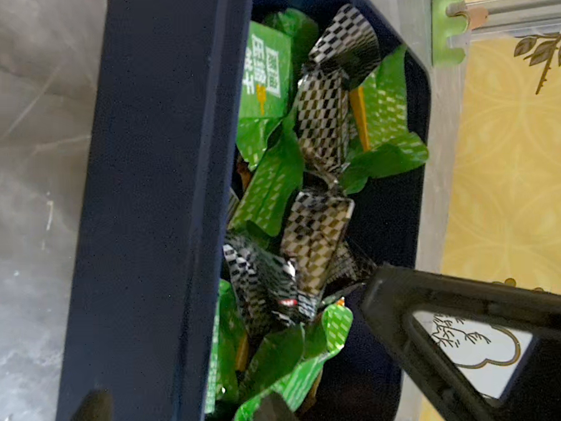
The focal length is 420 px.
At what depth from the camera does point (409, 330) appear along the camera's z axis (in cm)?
14.2

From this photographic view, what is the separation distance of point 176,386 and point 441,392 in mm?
76

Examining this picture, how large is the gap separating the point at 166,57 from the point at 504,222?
24.80 inches

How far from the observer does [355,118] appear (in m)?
0.220

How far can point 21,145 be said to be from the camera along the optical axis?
0.366 ft

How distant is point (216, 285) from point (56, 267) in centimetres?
5.9

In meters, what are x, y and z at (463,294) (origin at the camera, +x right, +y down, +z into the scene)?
(0.050, 0.022, 0.140)

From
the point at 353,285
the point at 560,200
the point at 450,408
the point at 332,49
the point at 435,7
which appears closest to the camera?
the point at 450,408

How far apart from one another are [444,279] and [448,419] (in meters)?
0.036

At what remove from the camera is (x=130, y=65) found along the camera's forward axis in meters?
0.125

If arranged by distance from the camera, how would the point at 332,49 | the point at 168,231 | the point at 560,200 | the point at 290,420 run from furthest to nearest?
1. the point at 560,200
2. the point at 332,49
3. the point at 168,231
4. the point at 290,420

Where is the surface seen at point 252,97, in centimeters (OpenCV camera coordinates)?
(-1.1, -4.0, 15.8)

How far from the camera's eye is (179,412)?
0.111m

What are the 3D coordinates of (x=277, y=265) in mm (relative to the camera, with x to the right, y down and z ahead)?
(-3, 18, 157)

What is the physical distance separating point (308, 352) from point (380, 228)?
102mm

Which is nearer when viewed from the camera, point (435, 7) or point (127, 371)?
point (127, 371)

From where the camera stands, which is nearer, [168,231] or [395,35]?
[168,231]

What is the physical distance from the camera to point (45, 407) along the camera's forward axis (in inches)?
5.13

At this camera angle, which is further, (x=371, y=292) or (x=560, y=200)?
(x=560, y=200)

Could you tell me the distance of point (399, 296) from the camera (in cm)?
14.5

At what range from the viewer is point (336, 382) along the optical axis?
0.265 meters

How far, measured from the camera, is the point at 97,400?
0.276 ft

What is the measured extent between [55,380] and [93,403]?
0.211 feet
